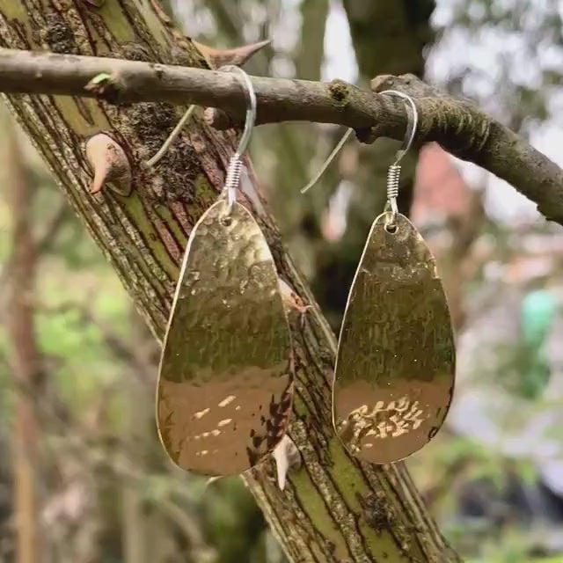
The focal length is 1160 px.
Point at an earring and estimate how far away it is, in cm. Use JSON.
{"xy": [227, 340], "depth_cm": 16.3}
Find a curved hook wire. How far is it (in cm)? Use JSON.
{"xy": [244, 138], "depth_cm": 15.9}
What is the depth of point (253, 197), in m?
0.211
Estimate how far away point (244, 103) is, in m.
0.154
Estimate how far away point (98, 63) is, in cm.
14.1
